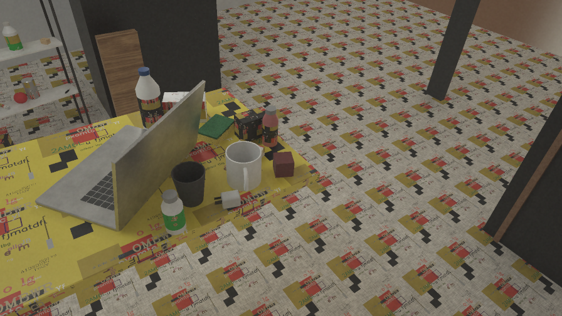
Depth of the bottle @ 148,98 from the viewer (cm)? A rough figure will do. 106
Tell me by how much the cup @ 192,189 is farther from the camera than point 139,142. (Unit: cm) A rough figure will do. 11
What distance separates the cup @ 192,189 from the plug @ 229,199 (cm)? A rough figure will do. 9
